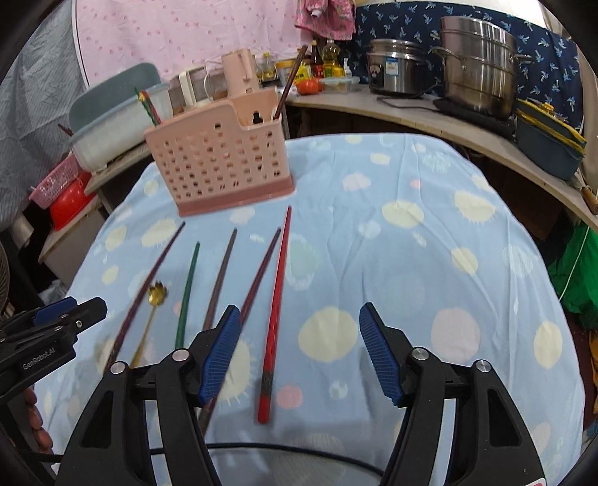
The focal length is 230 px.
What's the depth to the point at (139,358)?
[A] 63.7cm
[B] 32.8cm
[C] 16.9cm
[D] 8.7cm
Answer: [C] 16.9cm
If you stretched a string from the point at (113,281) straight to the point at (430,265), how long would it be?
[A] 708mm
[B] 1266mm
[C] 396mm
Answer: [C] 396mm
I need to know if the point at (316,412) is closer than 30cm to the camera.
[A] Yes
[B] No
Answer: [A] Yes
